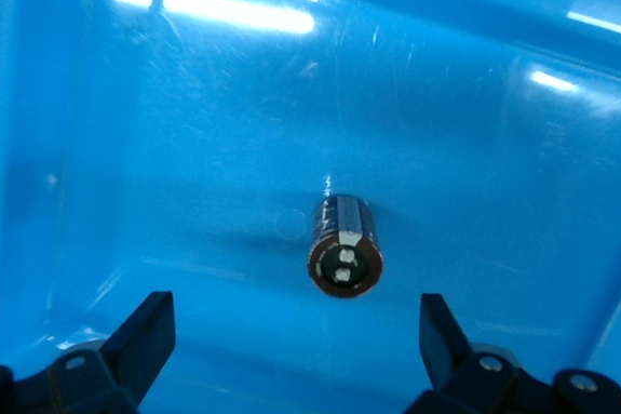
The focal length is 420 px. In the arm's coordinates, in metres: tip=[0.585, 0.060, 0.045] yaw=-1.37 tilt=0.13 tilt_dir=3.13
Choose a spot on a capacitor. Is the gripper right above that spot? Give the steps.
Capacitor: pixel (345, 263)
Where the gripper would land: (305, 261)
Gap right in the image: about 0.019 m
Gap up in the image: about 0.020 m
Image right, in the arm's axes = (cos(yaw), sin(yaw)) = (cos(-1.37), sin(-1.37)) = (0.199, -0.980)
Image up, in the arm's axes = (-sin(yaw), cos(yaw)) = (0.980, 0.199)
Move = gap right * image right + gap up * image up = 0.019 * (0.199, -0.980) + 0.020 * (0.980, 0.199) = (0.023, -0.015) m
Target = tip + move = (0.585, 0.060) + (0.023, -0.015) = (0.608, 0.045) m
Distance to move = sqrt(0.023^2 + (-0.015)^2) = 0.027 m
Lined up (within 0.02 m)? 0.027 >= 0.02, so no
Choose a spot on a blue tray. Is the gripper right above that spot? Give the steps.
Blue tray: pixel (203, 63)
Where the gripper would land: (305, 261)
Gap right in the image: about -0.043 m
Gap up in the image: about 0.100 m
Image right, in the arm's axes = (cos(yaw), sin(yaw)) = (cos(-1.37), sin(-1.37)) = (0.199, -0.980)
Image up, in the arm's axes = (-sin(yaw), cos(yaw)) = (0.980, 0.199)
Move = gap right * image right + gap up * image up = -0.043 * (0.199, -0.980) + 0.100 * (0.980, 0.199) = (0.089, 0.062) m
Target = tip + move = (0.585, 0.060) + (0.089, 0.062) = (0.674, 0.122) m
Distance to move = sqrt(0.089^2 + 0.062^2) = 0.108 m
Lined up (within 0.02 m)? 0.108 >= 0.02, so no
